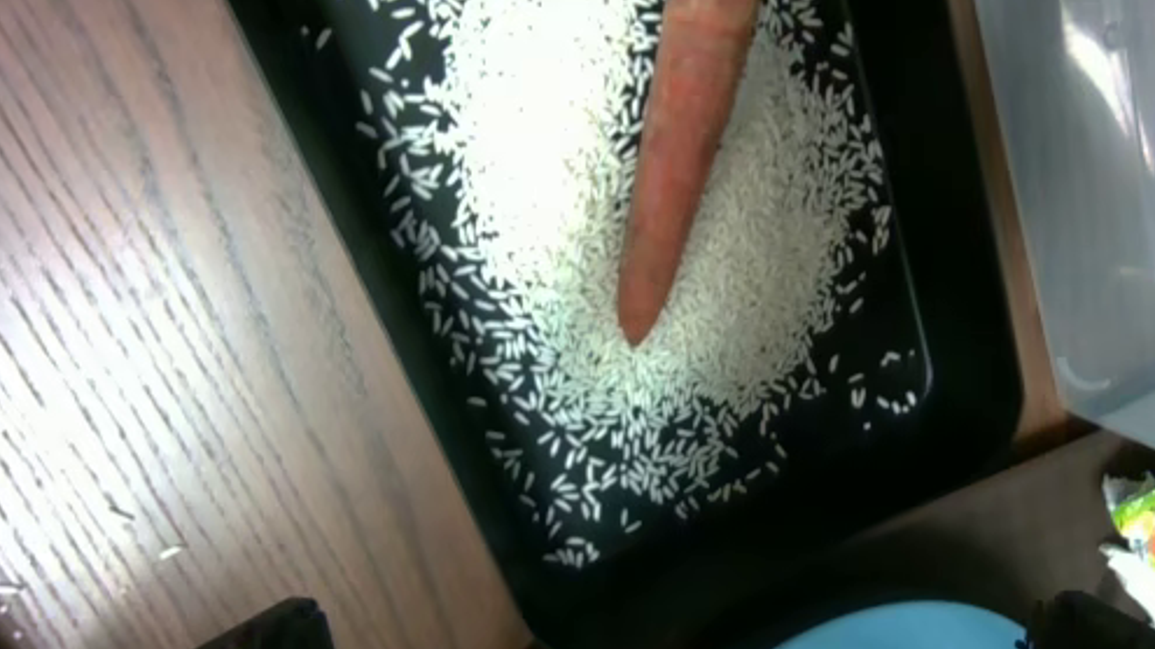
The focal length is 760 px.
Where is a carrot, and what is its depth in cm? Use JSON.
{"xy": [710, 8], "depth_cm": 21.5}
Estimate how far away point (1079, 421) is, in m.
0.333
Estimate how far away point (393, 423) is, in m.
0.245
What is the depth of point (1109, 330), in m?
0.279
